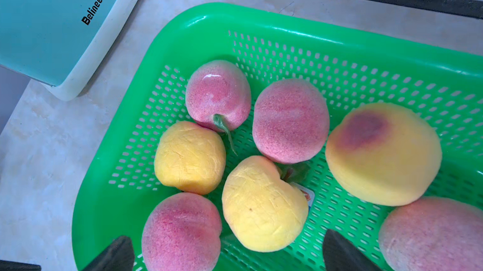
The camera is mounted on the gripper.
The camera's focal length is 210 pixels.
- How far left or right should I steer the arm to line up with the end yellow peach seen at (383, 150) (metres)? Positive means left.
= -0.112
- Camera-to-end yellow peach seen at (383, 150) range (metres)?
= 0.155
- Could you work out how far sideways the hand has to go to line up with the perforated plastic basket seen at (473, 95) (metres)? Use signs: + is left.
= -0.162
